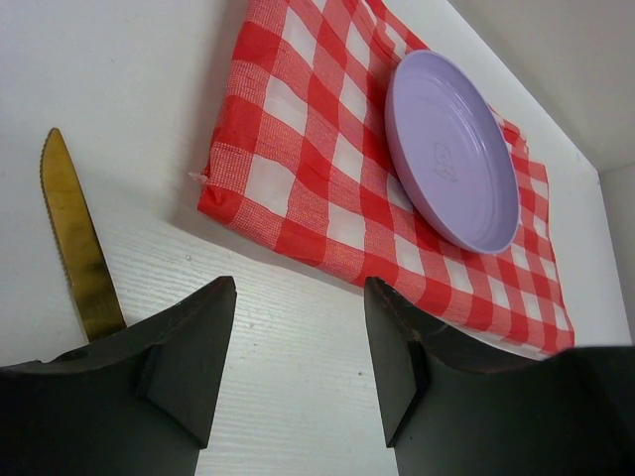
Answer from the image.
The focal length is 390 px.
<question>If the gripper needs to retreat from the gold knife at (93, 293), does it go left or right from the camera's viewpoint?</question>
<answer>right</answer>
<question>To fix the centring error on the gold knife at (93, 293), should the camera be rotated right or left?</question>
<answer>left</answer>
